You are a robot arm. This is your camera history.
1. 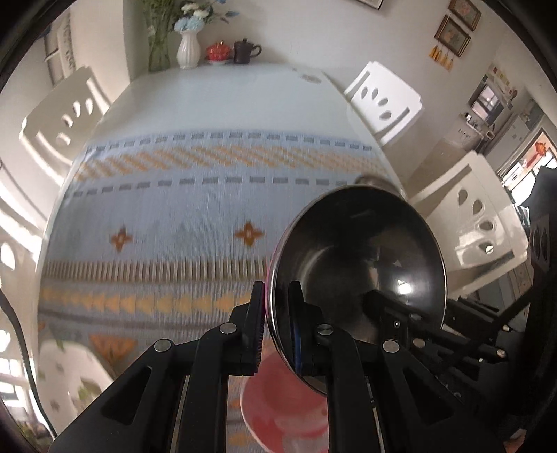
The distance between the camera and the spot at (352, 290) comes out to 151 mm.
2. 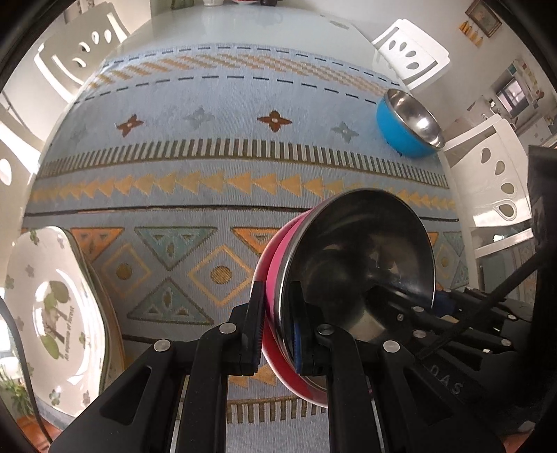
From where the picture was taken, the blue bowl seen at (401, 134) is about 230 mm away.
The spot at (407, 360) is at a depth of 55 mm.
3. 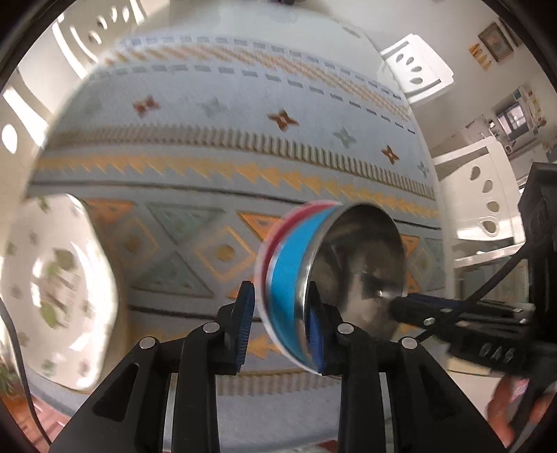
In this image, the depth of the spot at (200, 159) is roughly 226 mm.
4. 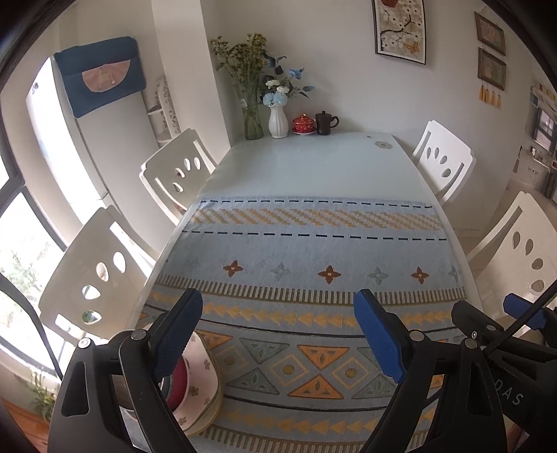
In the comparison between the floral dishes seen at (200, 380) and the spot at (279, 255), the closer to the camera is the floral dishes seen at (200, 380).
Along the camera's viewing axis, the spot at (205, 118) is 826 mm out.
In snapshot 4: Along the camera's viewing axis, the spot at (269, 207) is 577 mm out.
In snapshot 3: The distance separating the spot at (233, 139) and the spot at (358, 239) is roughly 187 mm.
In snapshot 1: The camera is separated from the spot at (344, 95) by 738 mm.
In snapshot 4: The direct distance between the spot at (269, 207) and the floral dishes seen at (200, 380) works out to 447 mm.
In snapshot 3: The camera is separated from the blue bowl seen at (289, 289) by 125 mm.
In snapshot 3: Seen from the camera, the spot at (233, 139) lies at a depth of 244 mm.
